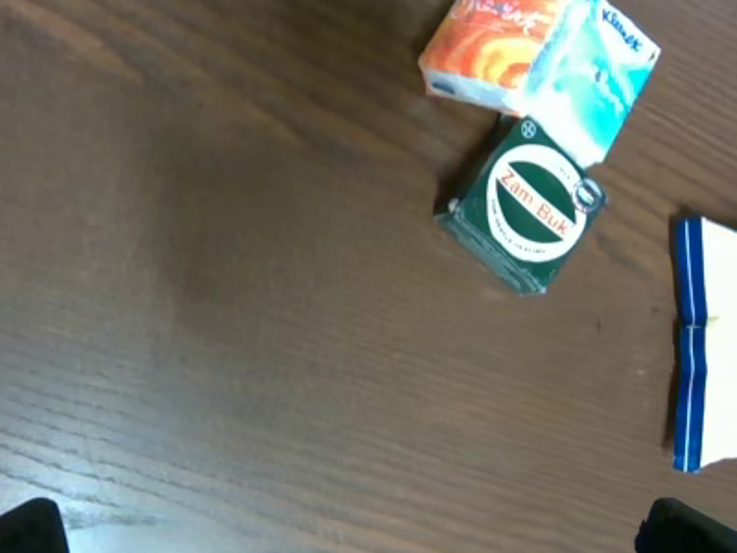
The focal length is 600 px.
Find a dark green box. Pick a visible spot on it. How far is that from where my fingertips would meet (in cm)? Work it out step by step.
Where the fingertips would meet: pixel (341, 534), depth ≈ 9.5 cm
Dark green box: pixel (520, 218), depth ≈ 28.5 cm
Forward = object depth - fingertip depth = 28.5 - 9.5 = 19.0 cm
Right of the fingertips ≈ 8.3 cm
Down from the fingertips ≈ -8.3 cm
Total distance = √(forward² + right² + down²) = √(19.0² + 8.3² + (-8.3)²) = 22.3 cm
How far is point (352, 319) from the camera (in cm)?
28.8
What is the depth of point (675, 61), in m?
0.34
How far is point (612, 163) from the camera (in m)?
0.33
